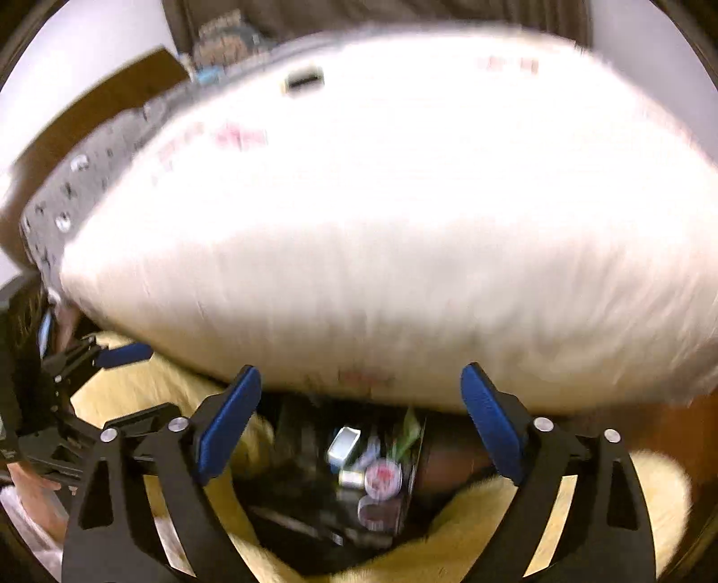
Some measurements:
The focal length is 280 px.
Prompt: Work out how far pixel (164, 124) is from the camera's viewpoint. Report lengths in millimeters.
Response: Its depth is about 706 mm.

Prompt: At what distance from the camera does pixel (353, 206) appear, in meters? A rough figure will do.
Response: About 0.14 m.

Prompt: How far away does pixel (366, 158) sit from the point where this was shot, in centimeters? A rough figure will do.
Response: 16 cm, roughly.

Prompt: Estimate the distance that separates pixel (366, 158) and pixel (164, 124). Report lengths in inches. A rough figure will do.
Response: My estimate is 43 in.

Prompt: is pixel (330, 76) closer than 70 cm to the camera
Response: yes

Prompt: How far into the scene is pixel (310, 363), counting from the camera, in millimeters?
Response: I'd estimate 215 mm.

